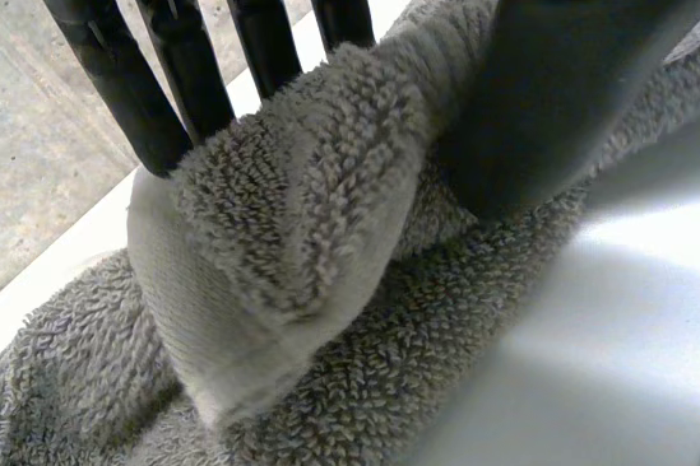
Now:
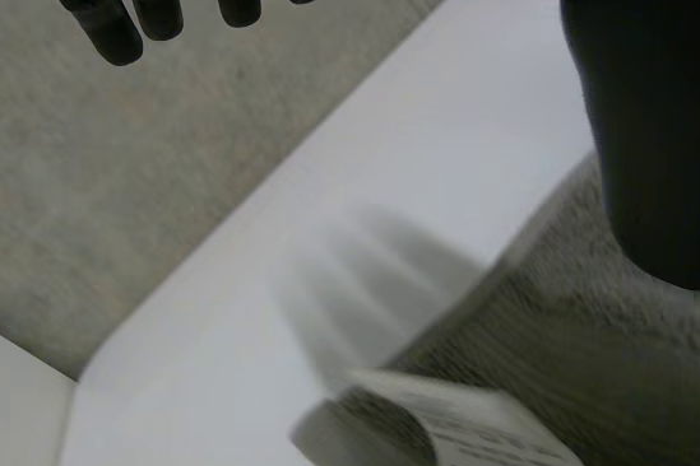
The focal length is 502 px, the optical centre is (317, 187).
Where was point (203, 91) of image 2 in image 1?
out of view
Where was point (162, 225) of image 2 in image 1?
out of view
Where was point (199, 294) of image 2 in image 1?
out of view
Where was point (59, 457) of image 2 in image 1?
out of view
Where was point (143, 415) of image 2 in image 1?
out of view
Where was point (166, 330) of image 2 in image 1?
out of view
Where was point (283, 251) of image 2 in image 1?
out of view
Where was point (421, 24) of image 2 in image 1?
[123, 181]
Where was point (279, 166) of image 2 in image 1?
out of view
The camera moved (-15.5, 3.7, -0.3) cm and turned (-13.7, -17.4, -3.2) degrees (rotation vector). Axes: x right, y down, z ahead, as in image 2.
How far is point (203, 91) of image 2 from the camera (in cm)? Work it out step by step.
Same point in image 1: out of view, so can't triangulate
Depth ≈ 51.3 cm
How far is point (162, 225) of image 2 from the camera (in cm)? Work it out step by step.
Same point in image 1: out of view, so can't triangulate
Depth ≈ 53.1 cm
